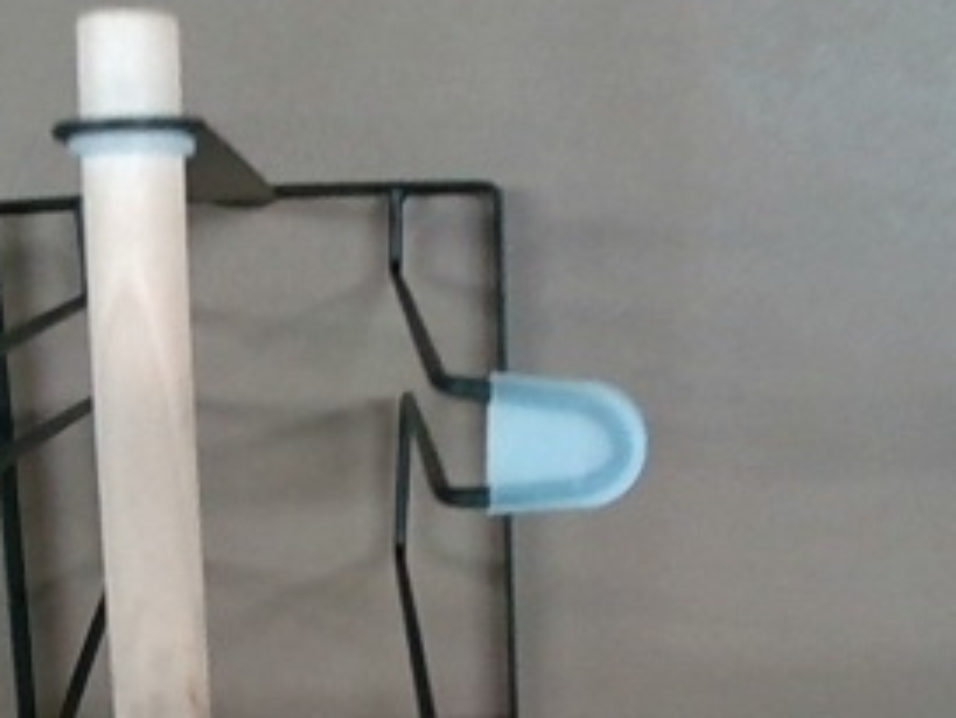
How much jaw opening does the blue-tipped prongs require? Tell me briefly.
2.5cm or so.
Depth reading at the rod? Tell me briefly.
The rod sits about 17.9cm away.
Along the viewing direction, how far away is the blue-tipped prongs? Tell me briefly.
The blue-tipped prongs sits about 20.5cm away.
